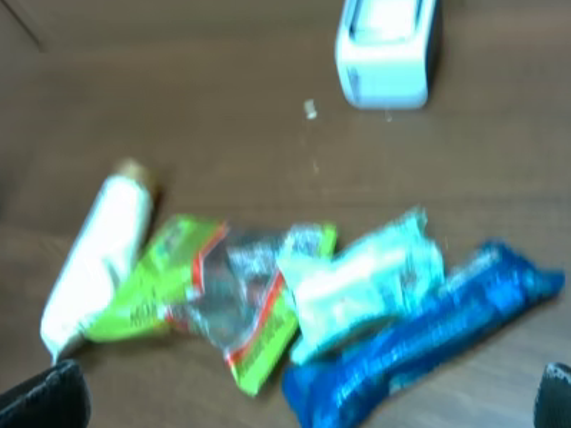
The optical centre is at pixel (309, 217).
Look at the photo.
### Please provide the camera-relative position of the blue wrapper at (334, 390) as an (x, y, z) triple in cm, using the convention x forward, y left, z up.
(28.1, -1.5, -10.5)

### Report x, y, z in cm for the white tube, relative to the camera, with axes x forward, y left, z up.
(42.9, 19.2, -3.9)

